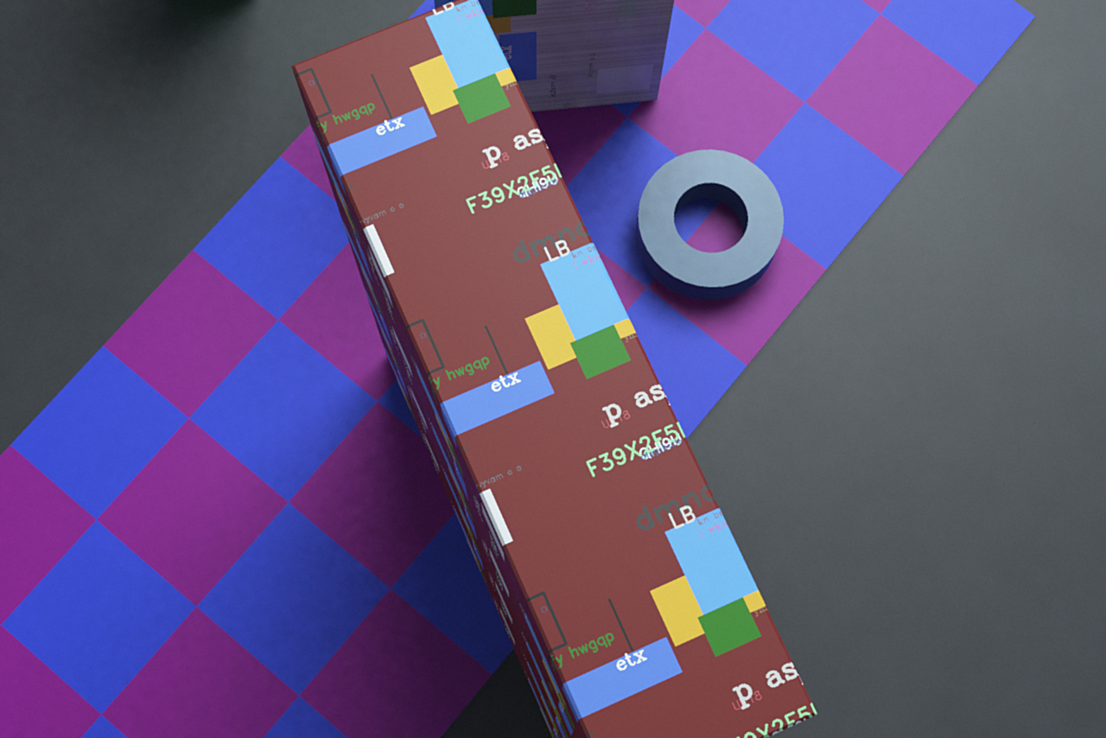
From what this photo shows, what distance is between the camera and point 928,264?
72.9 cm

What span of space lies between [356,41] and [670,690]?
7.31 inches

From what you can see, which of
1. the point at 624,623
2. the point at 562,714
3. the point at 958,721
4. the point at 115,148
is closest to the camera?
the point at 624,623

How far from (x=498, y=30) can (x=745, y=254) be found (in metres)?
0.142

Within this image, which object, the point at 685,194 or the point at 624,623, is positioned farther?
the point at 685,194

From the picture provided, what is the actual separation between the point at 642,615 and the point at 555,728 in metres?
0.210

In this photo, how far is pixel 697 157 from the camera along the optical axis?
0.719 meters

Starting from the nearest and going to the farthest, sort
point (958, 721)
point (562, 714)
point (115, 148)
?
point (562, 714)
point (958, 721)
point (115, 148)

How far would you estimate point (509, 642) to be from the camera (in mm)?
684

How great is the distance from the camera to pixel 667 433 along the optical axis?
16.18 inches

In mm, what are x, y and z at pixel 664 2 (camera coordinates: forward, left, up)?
(654, -44, 144)

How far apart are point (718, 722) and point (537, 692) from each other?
0.756ft

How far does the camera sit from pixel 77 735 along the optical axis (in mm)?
673

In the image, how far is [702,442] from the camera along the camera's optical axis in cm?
70.7

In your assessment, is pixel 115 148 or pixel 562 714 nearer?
pixel 562 714

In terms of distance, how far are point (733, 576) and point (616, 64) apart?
1.156ft

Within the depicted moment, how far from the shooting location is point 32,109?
743 millimetres

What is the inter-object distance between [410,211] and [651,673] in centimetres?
13.1

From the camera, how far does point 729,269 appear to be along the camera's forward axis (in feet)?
2.317

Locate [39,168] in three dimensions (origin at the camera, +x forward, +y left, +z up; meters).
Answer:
(0.736, 0.227, 0.089)

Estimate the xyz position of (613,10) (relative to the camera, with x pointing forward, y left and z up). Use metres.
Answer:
(0.657, -0.024, 0.142)

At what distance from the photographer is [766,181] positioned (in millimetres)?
717
